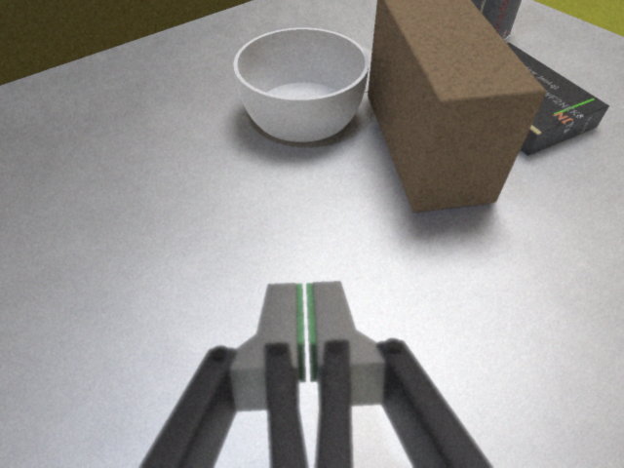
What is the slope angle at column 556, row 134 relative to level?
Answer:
90°
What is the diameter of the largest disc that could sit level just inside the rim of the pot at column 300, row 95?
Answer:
4 inches
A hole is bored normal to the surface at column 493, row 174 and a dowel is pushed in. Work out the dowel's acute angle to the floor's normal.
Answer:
90°
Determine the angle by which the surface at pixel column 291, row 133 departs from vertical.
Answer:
21°
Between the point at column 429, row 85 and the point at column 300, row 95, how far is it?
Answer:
6 inches
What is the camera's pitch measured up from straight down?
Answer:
39°
